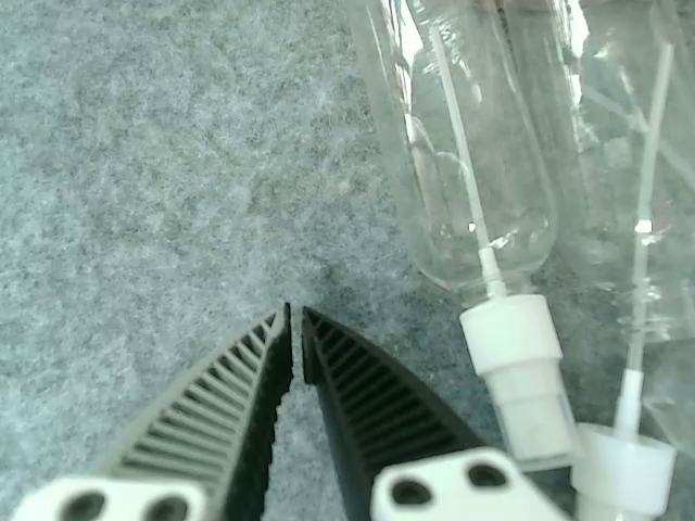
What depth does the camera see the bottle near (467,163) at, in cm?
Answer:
15.1
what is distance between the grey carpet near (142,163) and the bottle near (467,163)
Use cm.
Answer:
11.2
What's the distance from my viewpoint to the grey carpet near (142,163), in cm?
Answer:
17.3
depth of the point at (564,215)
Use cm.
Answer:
15.4
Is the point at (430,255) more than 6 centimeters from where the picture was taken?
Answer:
yes
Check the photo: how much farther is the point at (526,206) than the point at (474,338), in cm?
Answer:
2.0
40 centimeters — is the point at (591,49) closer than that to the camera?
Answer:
yes
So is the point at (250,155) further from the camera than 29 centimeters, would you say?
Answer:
no
